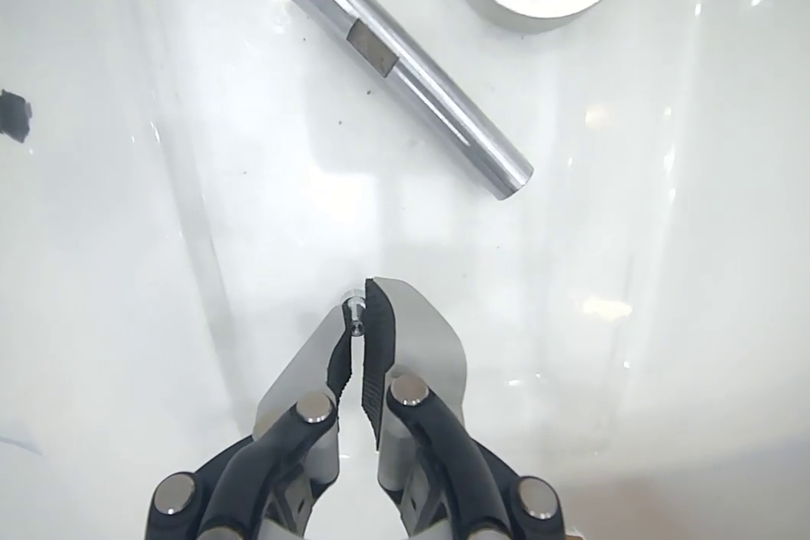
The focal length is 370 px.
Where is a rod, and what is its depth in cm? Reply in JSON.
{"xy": [418, 87], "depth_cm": 11.2}
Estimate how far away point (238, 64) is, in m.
0.122
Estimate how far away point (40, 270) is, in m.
0.157
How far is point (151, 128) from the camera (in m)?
0.129
